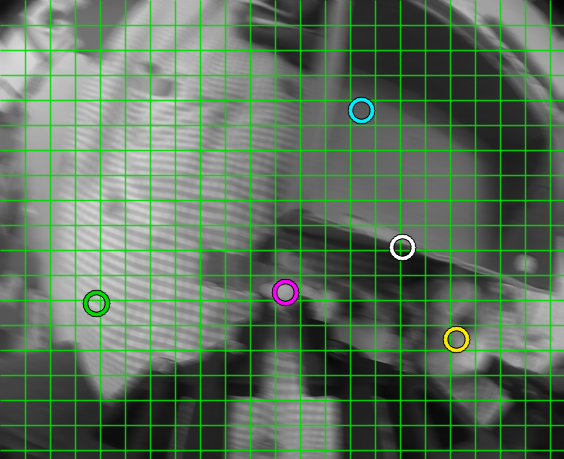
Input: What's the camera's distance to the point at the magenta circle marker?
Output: 124 millimeters
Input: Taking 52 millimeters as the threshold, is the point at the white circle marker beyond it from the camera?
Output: Yes
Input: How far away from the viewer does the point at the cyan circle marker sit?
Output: 182 millimeters
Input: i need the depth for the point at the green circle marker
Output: 126 millimeters
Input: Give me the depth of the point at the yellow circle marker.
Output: 114 millimeters
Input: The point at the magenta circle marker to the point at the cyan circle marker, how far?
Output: 171 millimeters
